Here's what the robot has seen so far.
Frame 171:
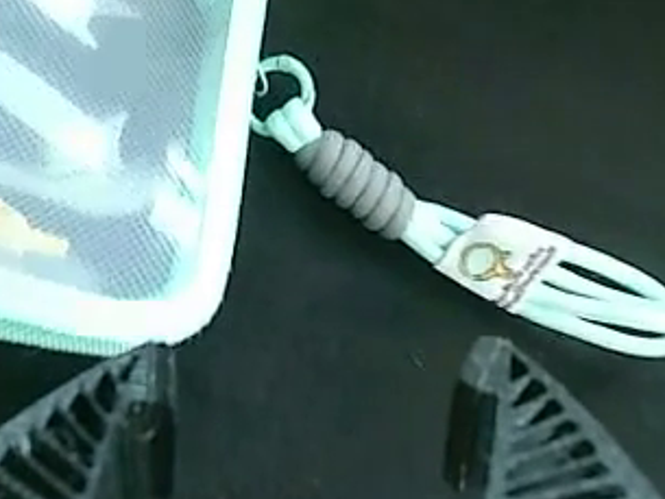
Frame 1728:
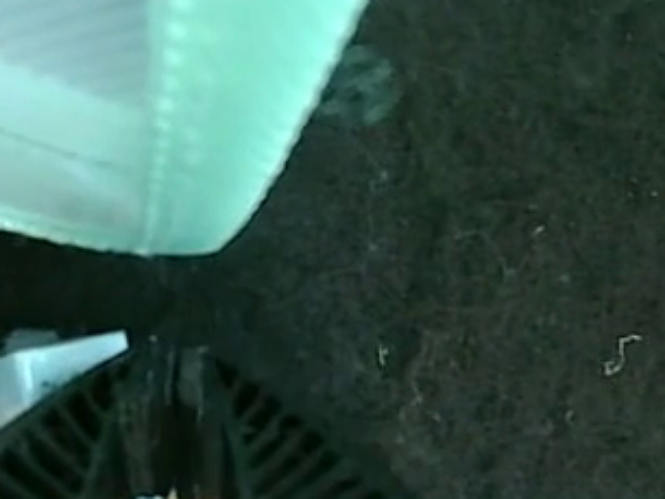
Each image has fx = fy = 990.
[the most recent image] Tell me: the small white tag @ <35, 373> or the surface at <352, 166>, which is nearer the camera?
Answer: the small white tag @ <35, 373>
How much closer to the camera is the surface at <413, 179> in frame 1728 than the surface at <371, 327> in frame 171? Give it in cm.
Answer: 12.1 centimetres
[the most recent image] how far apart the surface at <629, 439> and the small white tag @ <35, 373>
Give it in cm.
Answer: 9.8 centimetres
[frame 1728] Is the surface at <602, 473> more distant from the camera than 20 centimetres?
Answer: no
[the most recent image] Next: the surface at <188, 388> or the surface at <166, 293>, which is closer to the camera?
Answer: the surface at <188, 388>
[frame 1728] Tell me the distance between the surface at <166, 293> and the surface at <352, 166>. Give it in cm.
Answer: 3.7 centimetres
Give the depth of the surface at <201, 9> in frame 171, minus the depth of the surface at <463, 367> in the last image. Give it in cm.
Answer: 12.0 centimetres
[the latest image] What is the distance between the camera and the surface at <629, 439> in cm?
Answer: 17.1 centimetres
